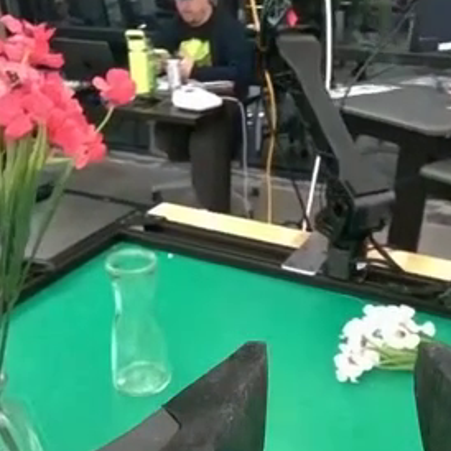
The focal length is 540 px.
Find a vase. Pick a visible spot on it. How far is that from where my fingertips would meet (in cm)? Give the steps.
Where the fingertips would meet: pixel (327, 370), depth ≈ 11.0 cm
Vase: pixel (139, 348), depth ≈ 52.5 cm
Ahead = object depth − fingertip depth = 52.5 − 11.0 = 41.5 cm
Right of the fingertips ≈ -14.6 cm
Down from the fingertips ≈ 5.0 cm
Straight-line distance = √(ahead² + right² + down²) = √(41.5² + (-14.6)² + 5.0²) = 44.3 cm
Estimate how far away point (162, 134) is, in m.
2.827
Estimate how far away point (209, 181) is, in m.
2.650
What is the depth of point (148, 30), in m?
2.631
